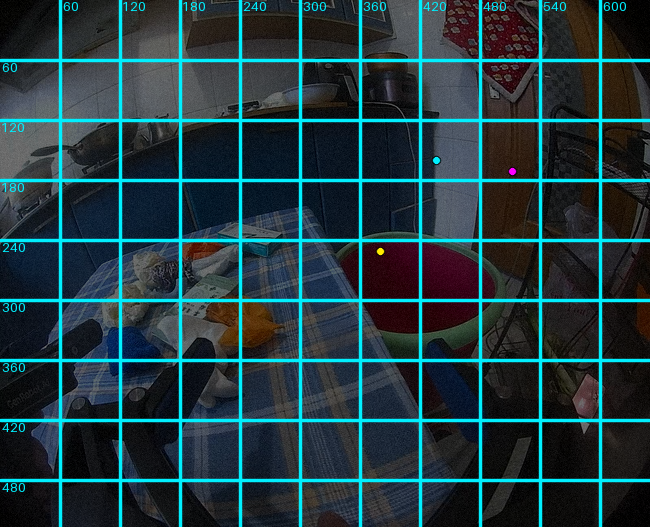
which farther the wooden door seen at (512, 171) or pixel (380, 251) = the wooden door seen at (512, 171)
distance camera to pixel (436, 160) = 120 centimeters
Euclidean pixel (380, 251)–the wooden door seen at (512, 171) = 96 centimeters
